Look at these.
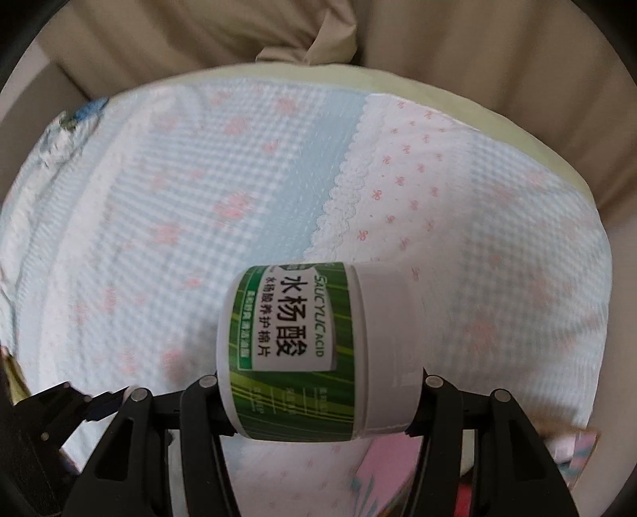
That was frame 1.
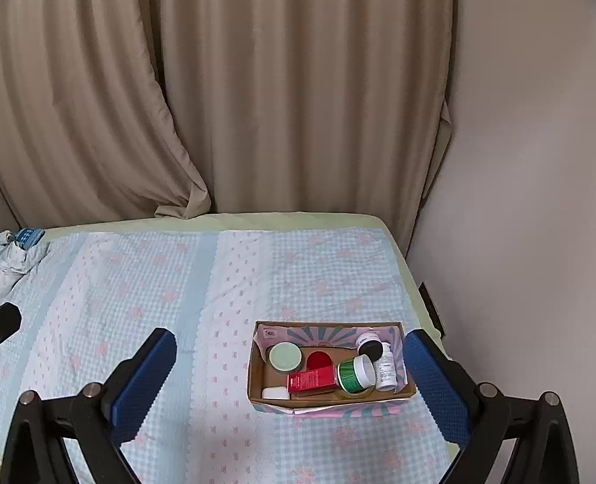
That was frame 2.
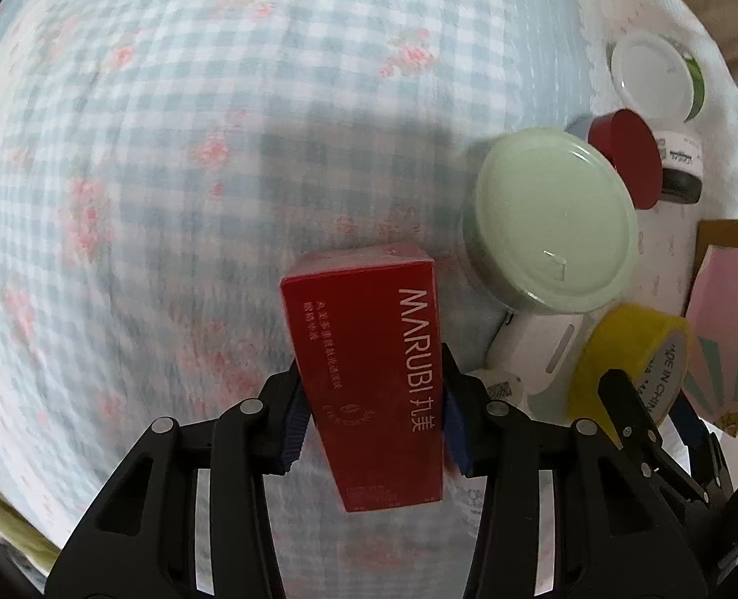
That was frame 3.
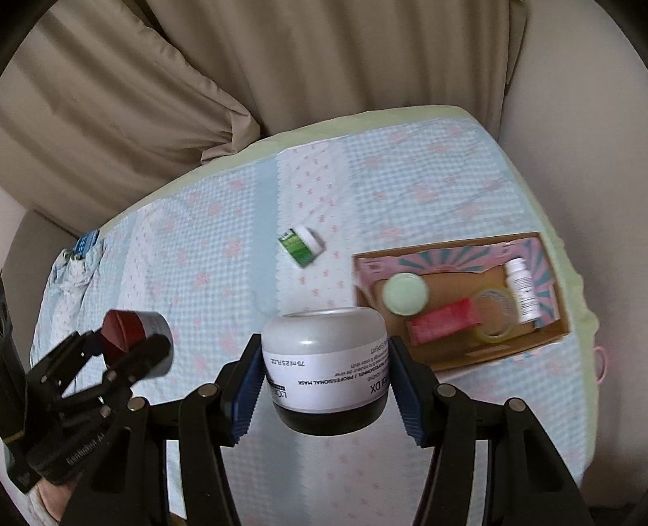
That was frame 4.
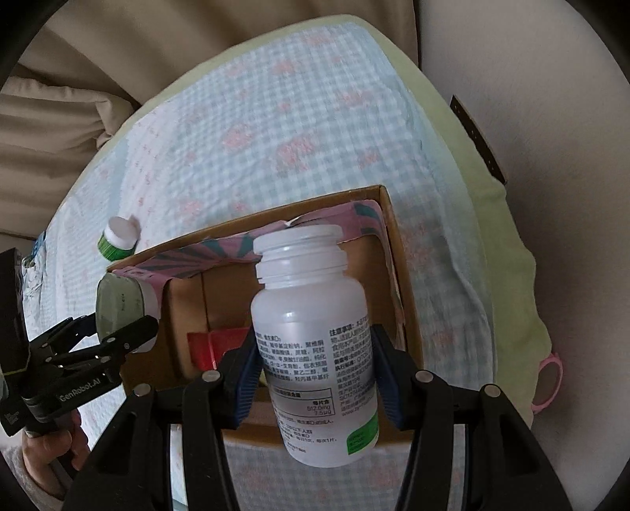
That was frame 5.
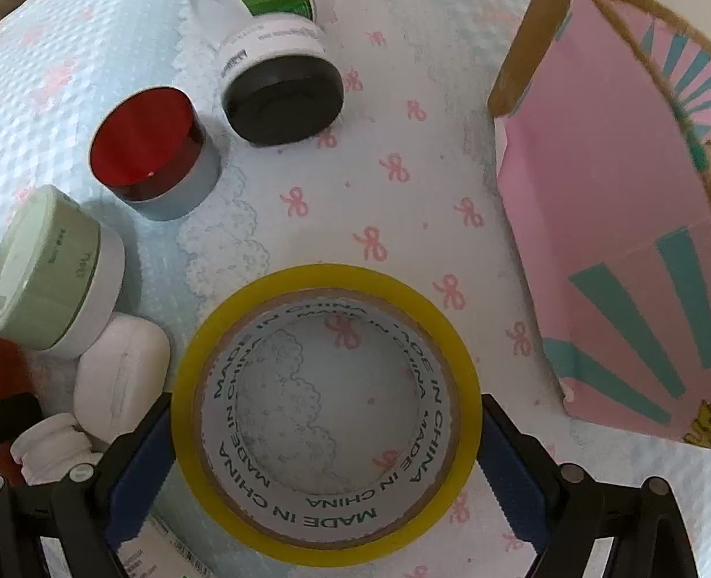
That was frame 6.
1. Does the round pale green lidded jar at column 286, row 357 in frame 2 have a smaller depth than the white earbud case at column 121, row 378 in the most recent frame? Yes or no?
No
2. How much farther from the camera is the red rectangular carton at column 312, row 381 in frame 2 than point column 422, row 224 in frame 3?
0.344 m
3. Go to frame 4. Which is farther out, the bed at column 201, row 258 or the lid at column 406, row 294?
The bed
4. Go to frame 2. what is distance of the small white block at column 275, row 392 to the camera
Around 0.492 m
